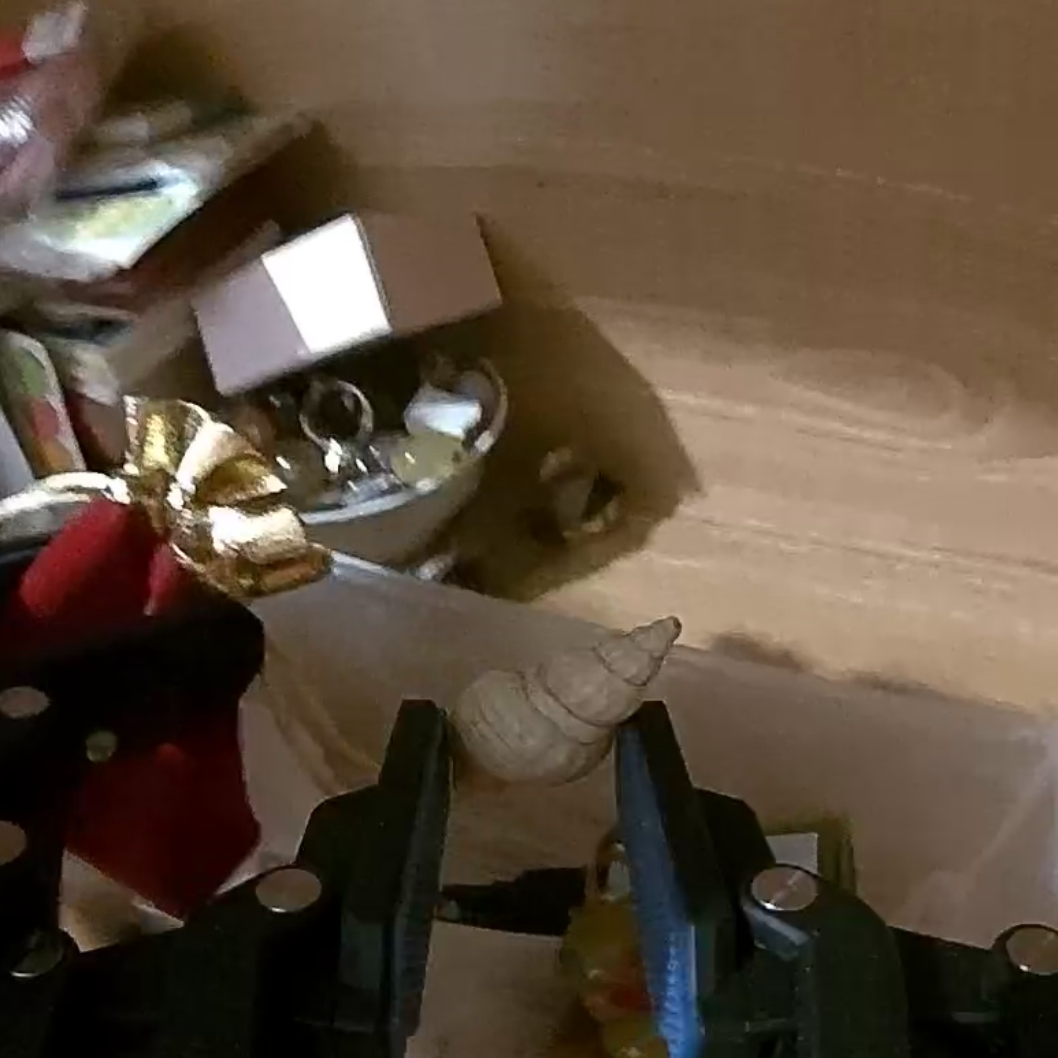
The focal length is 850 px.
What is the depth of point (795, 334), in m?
0.256
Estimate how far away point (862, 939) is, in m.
0.068
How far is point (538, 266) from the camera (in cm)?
27.4
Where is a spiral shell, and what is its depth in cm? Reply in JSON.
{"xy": [563, 706], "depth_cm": 11.3}
